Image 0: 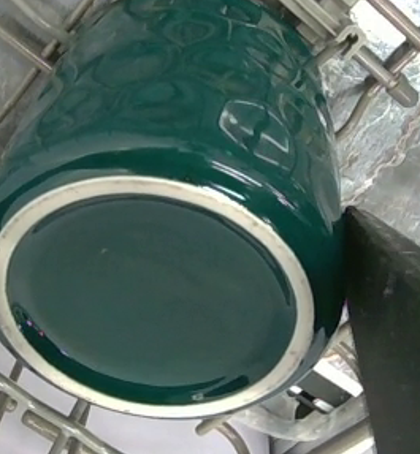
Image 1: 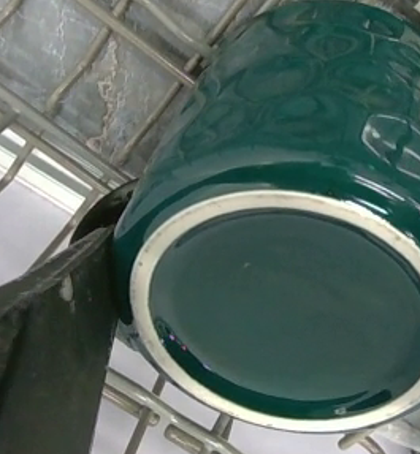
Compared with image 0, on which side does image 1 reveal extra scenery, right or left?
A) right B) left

B) left

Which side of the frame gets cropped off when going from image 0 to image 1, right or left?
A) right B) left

A) right

